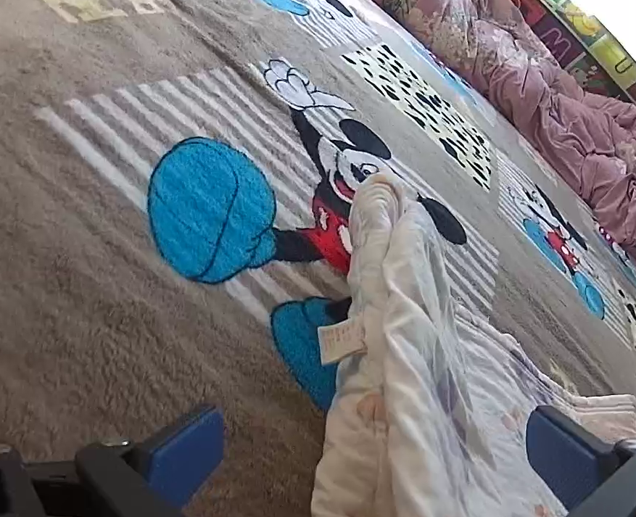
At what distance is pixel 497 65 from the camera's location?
1301 mm

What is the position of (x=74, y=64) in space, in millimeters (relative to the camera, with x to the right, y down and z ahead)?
(-153, -121, 297)

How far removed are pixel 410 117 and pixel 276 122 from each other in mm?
326

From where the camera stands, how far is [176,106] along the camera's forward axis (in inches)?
13.38

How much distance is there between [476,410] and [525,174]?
775mm

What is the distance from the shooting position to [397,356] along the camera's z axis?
20.2 cm

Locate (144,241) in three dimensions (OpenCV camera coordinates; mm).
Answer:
(-80, -8, 241)

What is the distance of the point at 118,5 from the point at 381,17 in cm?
82.1

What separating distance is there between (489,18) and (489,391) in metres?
1.41

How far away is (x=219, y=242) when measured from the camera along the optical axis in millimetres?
277

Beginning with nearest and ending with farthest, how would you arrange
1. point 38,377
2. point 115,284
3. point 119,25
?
point 38,377
point 115,284
point 119,25

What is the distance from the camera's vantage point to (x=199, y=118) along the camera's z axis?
1.141 ft

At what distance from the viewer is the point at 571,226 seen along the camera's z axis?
952mm

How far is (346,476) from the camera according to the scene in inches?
7.78

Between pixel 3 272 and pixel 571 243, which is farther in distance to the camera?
pixel 571 243

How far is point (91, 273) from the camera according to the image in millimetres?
211

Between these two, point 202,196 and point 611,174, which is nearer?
point 202,196

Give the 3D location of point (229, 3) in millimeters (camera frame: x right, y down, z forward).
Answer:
(-102, -278, 542)

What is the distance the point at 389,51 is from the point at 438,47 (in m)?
0.44

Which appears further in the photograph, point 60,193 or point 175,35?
point 175,35

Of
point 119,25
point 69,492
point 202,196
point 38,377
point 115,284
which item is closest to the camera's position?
point 69,492

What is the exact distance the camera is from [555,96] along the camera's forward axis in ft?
4.58

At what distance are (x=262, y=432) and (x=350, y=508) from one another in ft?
0.16
